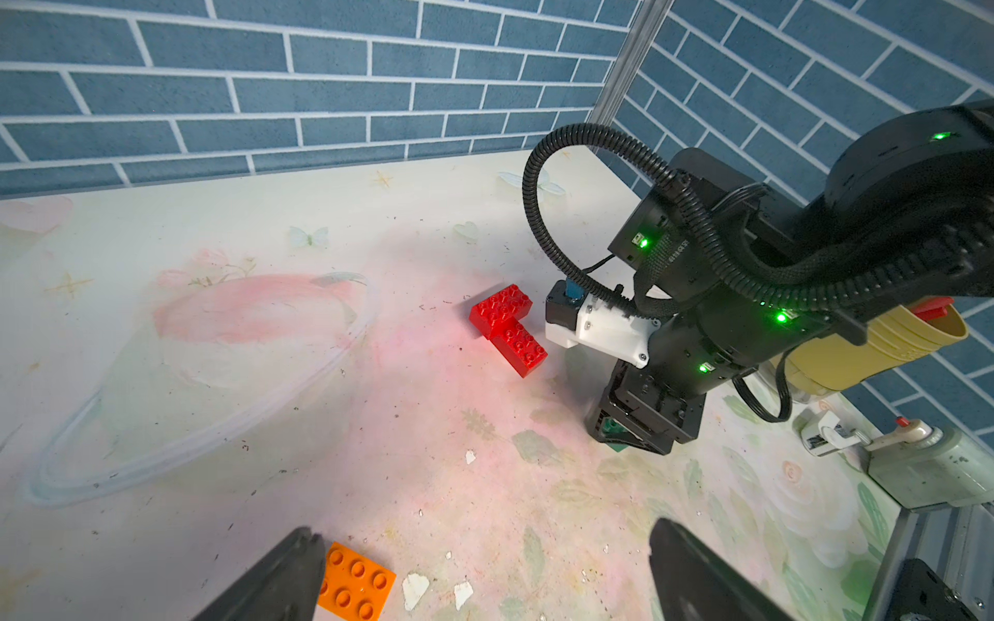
Is the claim 'the red lego at (495, 315) is nearer the camera than the orange lego at (357, 585)' true?
no

If the gripper ignored the item closer to the image's bottom edge, which of the orange lego at (357, 585) or the red lego at (495, 315) would it pick?
the red lego

With y measured downward from the top of the image, whose center has the higher y number, the red lego at (495, 315) or the orange lego at (357, 585)?
the orange lego

